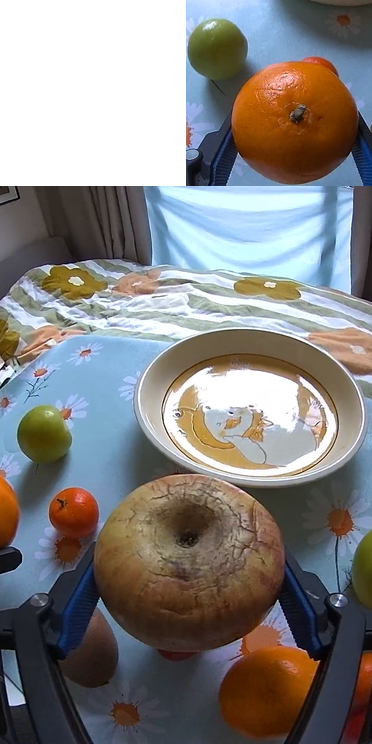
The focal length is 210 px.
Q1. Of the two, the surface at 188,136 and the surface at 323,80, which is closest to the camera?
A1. surface at 323,80

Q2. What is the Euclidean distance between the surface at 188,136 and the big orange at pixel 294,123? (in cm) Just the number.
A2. 13.5

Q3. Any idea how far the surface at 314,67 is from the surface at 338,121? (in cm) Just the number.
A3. 2.7

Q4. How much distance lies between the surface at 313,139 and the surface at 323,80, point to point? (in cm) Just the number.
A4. 2.5

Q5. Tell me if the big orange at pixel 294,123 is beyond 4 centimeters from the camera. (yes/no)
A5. Yes.

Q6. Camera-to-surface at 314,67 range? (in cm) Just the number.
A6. 9.3

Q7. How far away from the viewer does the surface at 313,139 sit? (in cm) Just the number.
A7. 7.6

